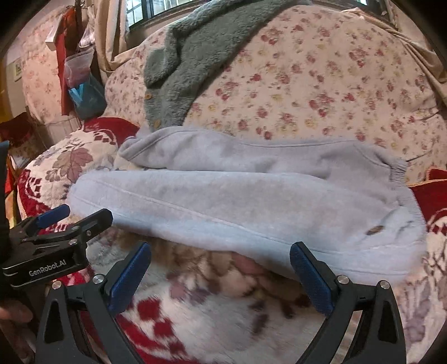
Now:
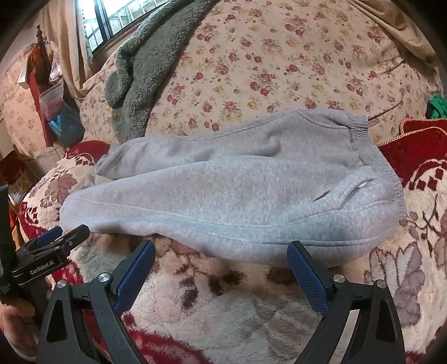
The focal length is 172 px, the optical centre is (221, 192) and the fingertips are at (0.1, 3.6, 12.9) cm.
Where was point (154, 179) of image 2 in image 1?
[220, 182]
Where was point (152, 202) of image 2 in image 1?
[209, 207]
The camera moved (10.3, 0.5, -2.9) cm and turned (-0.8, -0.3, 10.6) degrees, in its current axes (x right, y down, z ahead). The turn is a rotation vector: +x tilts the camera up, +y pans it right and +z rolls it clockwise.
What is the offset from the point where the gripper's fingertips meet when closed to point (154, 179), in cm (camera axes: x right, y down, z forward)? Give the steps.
Same point in image 1: (220, 182)
Lens distortion: small
With the camera's turn undone = (220, 182) rotated by (0.8, 0.3, -10.6) degrees = (219, 180)
Parallax in x = 219 − 154 = 65 px
Pixels from centre = 219 − 221 = -2 px
Depth = (focal length × move right − pixels from centre × move ahead) / parallax = (172 × 10.3 − (-2) × (-2.9)) / 65 = (1771.6 − 5.8) / 65 = 1765.8 / 65 = 27.2 cm
Right of the camera ≈ -11.1 cm
Down from the camera ≈ -2.2 cm
Offset = (right, down, depth) − fingertips = (-11.1, -2.2, 27.2) − (0.1, 3.6, 12.9) = (-11.2, -5.8, 14.3) cm
Is that point where the fingertips would close? no
